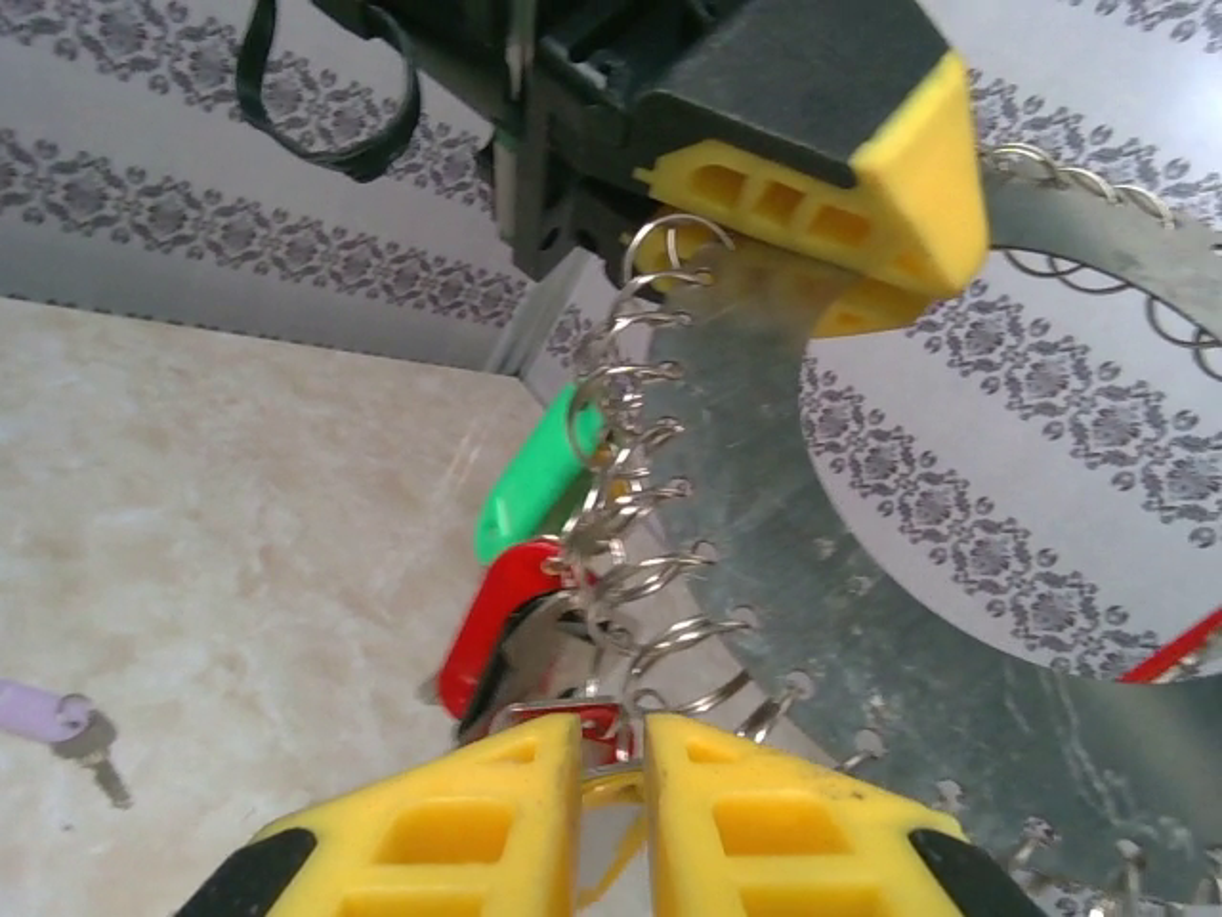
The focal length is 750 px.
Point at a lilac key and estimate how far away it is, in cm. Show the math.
Location: (35, 715)
Edges: (37, 740), (46, 693)
Size in pixels = √((46 - 37)² + (740 - 693)²) = 48 px
Real size ≈ 2.1 cm
Distance from the camera = focal length · real size / size in pixels = 750 · 2.1 / 48 = 32.8 cm
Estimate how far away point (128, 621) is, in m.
0.400
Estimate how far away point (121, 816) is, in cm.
32.5
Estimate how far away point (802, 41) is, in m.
0.125
